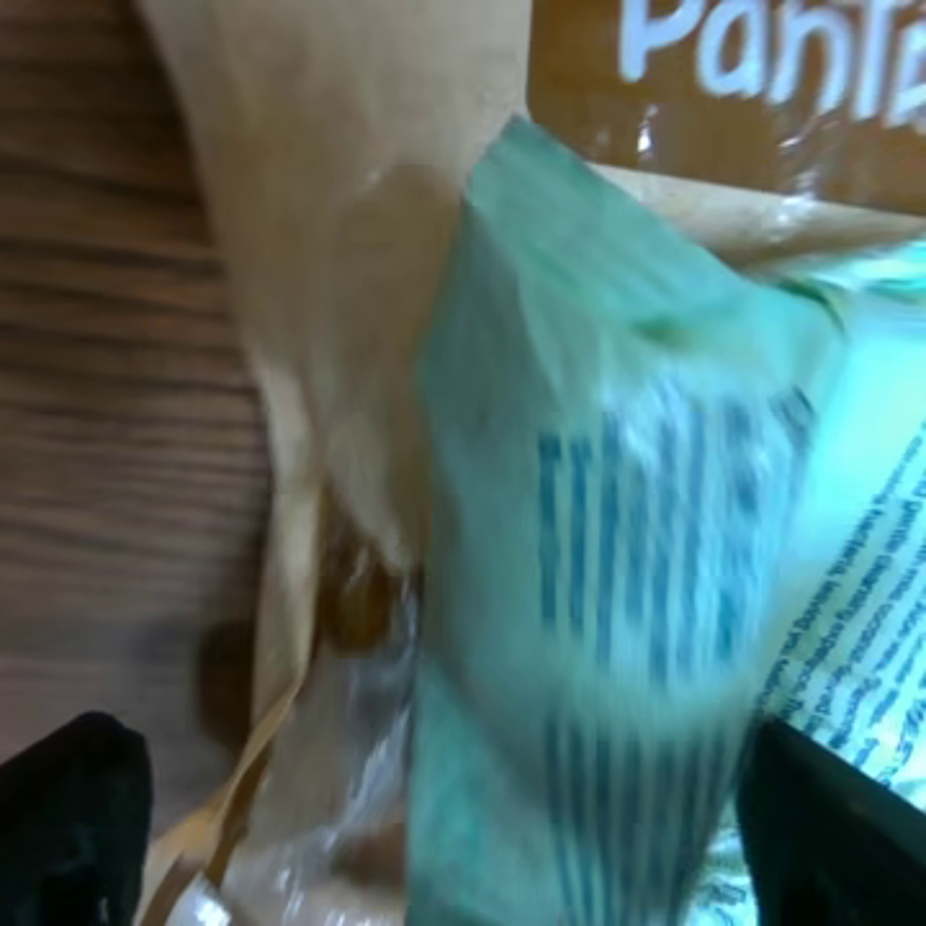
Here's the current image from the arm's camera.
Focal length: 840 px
Is 0.2 metres more than the distance from the fingertips to the packet at <348, 99>? Yes or no?
yes

